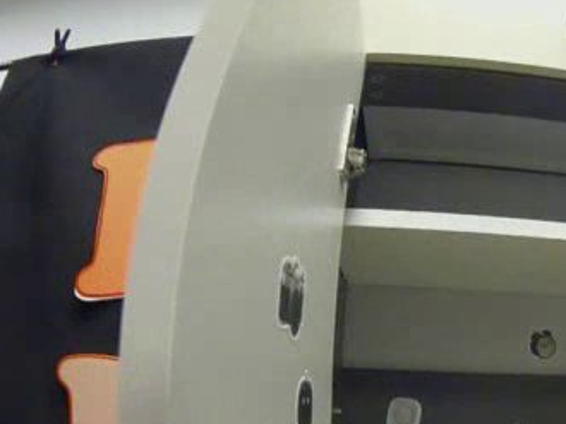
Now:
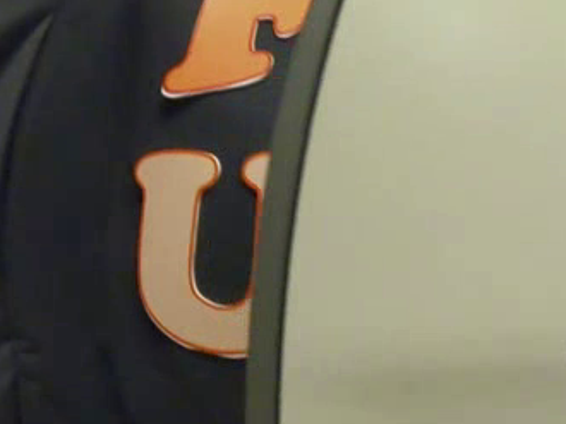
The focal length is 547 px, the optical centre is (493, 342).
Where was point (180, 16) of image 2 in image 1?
[81, 204]
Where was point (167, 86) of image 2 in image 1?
[79, 288]
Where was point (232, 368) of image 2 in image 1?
out of view
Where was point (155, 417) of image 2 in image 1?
out of view
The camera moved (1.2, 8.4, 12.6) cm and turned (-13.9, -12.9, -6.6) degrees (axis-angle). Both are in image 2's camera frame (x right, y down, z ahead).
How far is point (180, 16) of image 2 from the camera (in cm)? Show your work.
Match in image 1: (81, 204)
Lens distortion: too large to triangulate
Depth: about 61.7 cm
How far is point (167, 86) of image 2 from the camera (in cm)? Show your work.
Match in image 1: (79, 288)
Lens distortion: too large to triangulate
Depth: about 63.8 cm
